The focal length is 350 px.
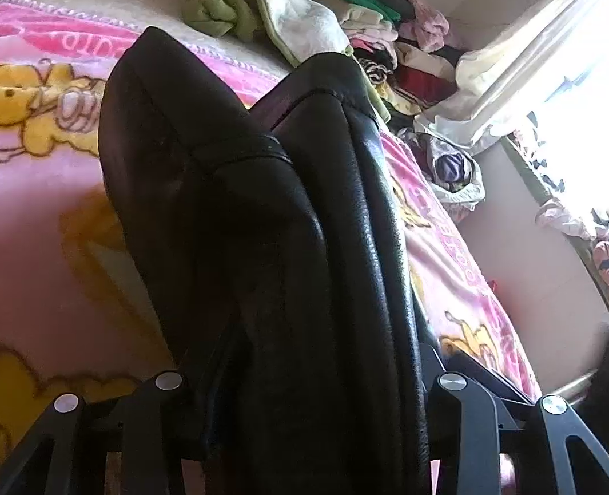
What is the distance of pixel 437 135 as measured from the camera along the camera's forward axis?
1.770m

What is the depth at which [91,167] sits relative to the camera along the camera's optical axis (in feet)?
0.974

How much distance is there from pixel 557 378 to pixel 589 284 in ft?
1.705

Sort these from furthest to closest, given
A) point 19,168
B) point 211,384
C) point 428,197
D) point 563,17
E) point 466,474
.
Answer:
point 563,17 → point 428,197 → point 19,168 → point 211,384 → point 466,474

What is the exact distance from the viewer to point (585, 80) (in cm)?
183.4

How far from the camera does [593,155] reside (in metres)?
1.714

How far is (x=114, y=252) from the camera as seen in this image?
0.263 meters

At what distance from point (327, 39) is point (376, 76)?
2.638 feet

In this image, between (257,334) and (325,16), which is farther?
(325,16)

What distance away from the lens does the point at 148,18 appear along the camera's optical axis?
0.597 meters

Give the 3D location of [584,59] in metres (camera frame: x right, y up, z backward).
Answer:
(2.092, 1.369, -1.713)

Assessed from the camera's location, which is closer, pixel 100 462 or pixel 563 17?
pixel 100 462

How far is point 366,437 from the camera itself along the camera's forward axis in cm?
6.8

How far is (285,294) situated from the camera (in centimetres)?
8.4

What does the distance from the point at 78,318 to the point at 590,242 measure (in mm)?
2013

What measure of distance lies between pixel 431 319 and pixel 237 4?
0.812 metres

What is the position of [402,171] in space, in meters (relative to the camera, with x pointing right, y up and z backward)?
(0.237, 0.181, -0.815)

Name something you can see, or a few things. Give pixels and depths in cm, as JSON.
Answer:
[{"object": "black leather garment", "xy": [264, 220], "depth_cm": 9.1}, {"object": "green-and-white garment", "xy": [247, 3], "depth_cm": 71.8}]
